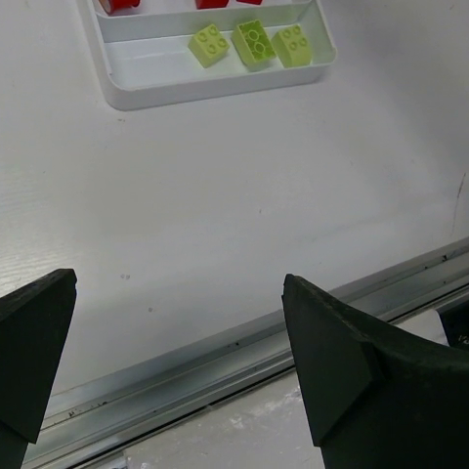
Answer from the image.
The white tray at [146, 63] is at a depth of 407 mm.
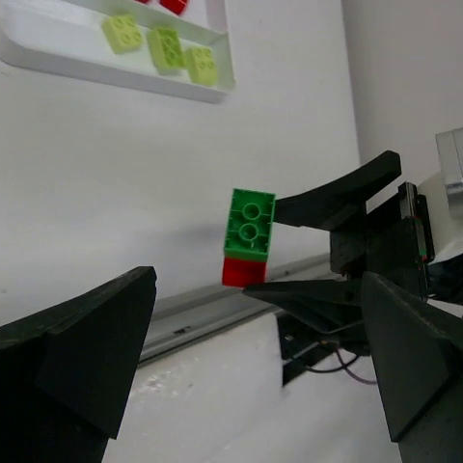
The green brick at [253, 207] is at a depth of 277 mm.
